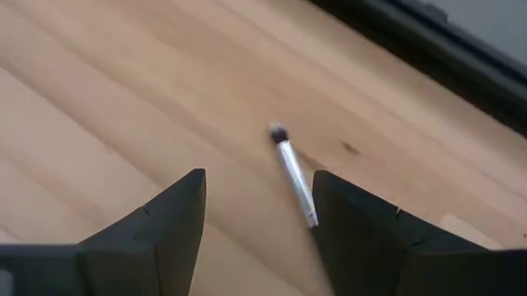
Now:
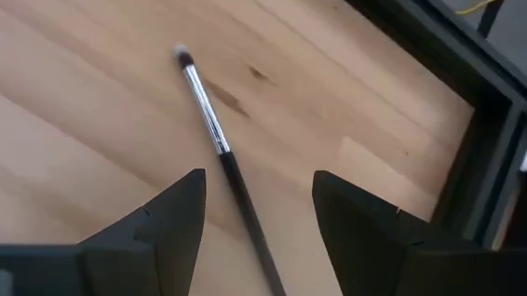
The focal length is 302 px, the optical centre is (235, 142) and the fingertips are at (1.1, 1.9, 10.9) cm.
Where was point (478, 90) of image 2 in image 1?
out of view
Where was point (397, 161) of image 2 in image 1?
[511, 242]
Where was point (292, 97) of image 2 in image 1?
[386, 171]
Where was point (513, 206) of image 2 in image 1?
out of view
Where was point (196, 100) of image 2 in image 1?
[289, 174]
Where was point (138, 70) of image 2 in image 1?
[239, 145]
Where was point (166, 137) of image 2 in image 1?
[260, 208]
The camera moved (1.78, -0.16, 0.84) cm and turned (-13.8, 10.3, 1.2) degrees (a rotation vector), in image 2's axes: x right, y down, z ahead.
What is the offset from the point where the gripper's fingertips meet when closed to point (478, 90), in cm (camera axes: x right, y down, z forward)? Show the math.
In image 1: out of view, so can't triangulate
Estimated depth ≈ 17.0 cm
Right of the camera = (x − centre x) × depth ÷ focal length = (478 − 235) × 17.0 ÷ 302 = 13.7 cm
Down from the camera = (y − centre y) × depth ÷ focal length = (90 − 142) × 17.0 ÷ 302 = -2.9 cm
Offset = (right, down, depth) − fingertips = (13.7, -2.9, 17.0) − (1.1, 1.9, 10.9) = (12.6, -4.8, 6.1) cm
Between the fingers? no
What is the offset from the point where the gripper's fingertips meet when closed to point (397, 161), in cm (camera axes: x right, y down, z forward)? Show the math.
In image 1: (511, 242)
Lens distortion: small, but the point shifts too little to triangulate reliably
Estimated depth ≈ 16.1 cm
Right of the camera = (x − centre x) × depth ÷ focal length = (397 − 235) × 16.1 ÷ 302 = 8.6 cm
Down from the camera = (y − centre y) × depth ÷ focal length = (161 − 142) × 16.1 ÷ 302 = 1.0 cm
Offset = (right, down, depth) − fingertips = (8.6, 1.0, 16.1) − (1.1, 1.9, 10.9) = (7.5, -0.9, 5.2) cm
Between the fingers? no
